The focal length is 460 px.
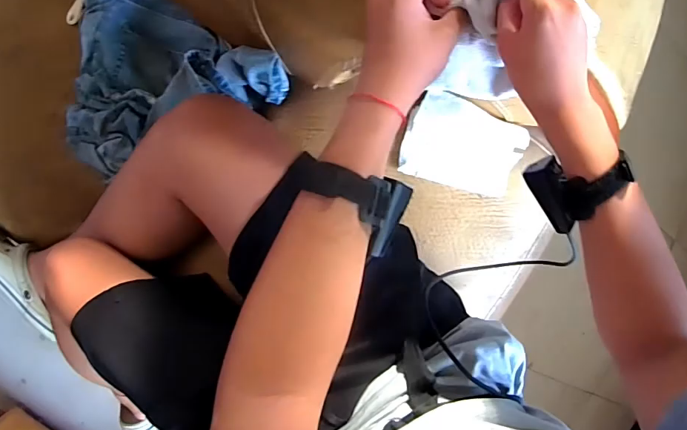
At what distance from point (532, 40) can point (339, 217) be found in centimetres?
19.7

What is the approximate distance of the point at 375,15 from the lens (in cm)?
34.0

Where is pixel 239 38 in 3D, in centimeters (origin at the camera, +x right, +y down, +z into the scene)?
(-14.8, -24.6, 59.4)

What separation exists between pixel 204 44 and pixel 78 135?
25.8 cm

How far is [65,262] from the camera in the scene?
509 mm

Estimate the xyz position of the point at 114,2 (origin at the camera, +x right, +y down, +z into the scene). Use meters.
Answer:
(-0.374, -0.327, 0.605)

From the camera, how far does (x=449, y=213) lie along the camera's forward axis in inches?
24.58

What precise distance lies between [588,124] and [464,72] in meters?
0.16

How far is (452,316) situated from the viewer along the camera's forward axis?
1.680 ft

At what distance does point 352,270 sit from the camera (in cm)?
34.6

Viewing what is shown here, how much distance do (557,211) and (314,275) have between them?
22.0 cm

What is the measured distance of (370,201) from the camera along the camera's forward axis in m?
0.34

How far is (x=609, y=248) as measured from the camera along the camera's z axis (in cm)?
32.8

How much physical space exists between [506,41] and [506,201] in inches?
13.84

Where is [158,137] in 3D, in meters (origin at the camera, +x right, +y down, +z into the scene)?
(-0.204, -0.079, 0.464)

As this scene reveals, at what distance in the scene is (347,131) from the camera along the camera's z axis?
342 mm

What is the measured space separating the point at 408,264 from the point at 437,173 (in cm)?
15.4

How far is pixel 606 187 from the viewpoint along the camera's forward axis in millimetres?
312
